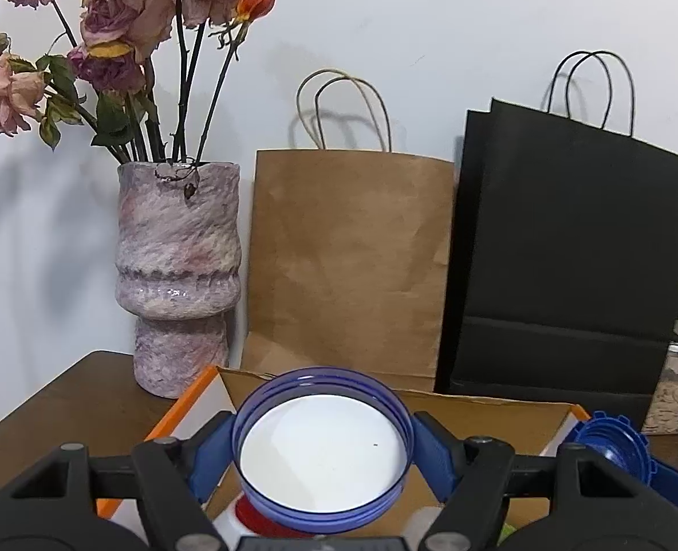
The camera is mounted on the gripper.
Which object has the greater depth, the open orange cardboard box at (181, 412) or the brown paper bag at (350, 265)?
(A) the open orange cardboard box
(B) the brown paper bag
(B)
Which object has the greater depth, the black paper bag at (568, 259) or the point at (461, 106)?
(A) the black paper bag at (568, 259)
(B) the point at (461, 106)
(B)
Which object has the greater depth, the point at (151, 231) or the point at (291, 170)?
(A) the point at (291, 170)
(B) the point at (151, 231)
(A)
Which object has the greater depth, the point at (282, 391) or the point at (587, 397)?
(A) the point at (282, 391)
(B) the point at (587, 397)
(B)
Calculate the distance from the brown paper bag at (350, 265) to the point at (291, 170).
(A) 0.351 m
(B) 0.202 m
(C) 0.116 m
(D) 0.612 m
(C)
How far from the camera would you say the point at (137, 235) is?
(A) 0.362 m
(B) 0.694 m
(A)
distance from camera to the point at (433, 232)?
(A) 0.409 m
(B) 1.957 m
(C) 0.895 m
(A)
